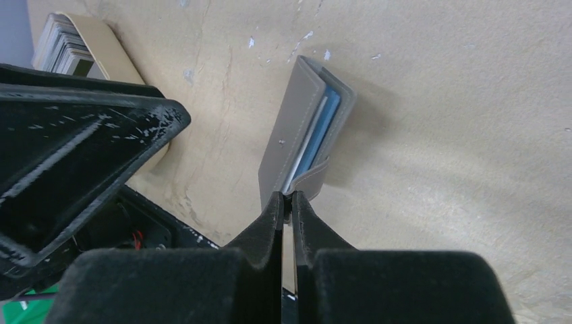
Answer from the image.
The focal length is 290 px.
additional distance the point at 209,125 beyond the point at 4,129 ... 20.0 cm.
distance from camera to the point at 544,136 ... 16.6 cm.
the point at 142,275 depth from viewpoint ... 3.2 cm.
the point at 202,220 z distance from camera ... 34.6 cm.
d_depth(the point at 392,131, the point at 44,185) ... 10.0 cm.
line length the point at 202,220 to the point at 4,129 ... 25.9 cm.
